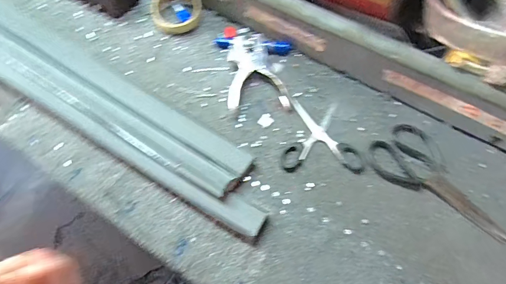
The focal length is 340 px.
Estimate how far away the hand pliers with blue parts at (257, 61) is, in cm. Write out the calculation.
Edge pixels: (231, 26), (231, 111)
True size across the view ≈ 14.8 cm
Size in pixels = 111 − 26 = 85 px
Distance = focal length × true size / size in pixels = 340 × 14.8 / 85 = 59.2 cm
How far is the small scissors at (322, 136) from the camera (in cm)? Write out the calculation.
Edge pixels: (280, 158), (362, 158)
True size across the view ≈ 13.1 cm
Size in pixels = 362 − 280 = 82 px
Distance = focal length × true size / size in pixels = 340 × 13.1 / 82 = 54.3 cm
